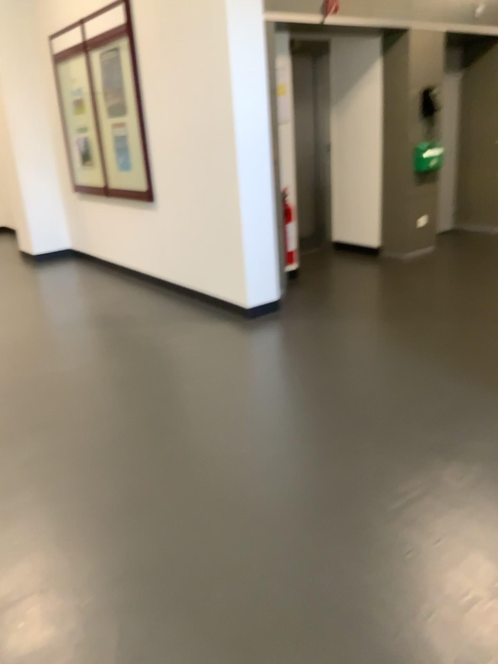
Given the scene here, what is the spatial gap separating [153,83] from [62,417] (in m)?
2.84

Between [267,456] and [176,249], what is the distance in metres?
2.72

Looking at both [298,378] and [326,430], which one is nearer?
[326,430]

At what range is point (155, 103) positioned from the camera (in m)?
4.48

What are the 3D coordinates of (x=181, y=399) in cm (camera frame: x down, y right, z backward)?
(41, -36, -307)

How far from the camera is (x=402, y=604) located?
5.49 feet

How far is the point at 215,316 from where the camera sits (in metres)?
4.36

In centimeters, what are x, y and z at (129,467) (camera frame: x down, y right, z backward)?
(63, -52, -246)

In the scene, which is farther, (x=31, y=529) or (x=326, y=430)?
(x=326, y=430)

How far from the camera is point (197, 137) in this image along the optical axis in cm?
413

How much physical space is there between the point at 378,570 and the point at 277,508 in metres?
0.46

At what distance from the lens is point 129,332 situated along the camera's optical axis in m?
4.14

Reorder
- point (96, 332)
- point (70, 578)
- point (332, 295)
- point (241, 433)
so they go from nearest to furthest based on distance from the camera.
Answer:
point (70, 578) < point (241, 433) < point (96, 332) < point (332, 295)

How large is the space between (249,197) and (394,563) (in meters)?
2.79

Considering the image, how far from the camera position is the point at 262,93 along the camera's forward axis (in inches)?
152

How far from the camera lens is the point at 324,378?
321cm

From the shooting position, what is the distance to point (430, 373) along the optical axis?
10.5 ft

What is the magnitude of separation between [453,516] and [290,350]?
176 cm

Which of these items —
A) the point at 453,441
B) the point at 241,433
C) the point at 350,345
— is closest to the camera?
the point at 453,441

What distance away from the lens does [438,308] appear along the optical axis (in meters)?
4.29

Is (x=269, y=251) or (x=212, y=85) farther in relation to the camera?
(x=269, y=251)

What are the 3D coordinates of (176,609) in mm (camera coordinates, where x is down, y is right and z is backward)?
(868, -218, -1704)

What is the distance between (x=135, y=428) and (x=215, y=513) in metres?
0.82
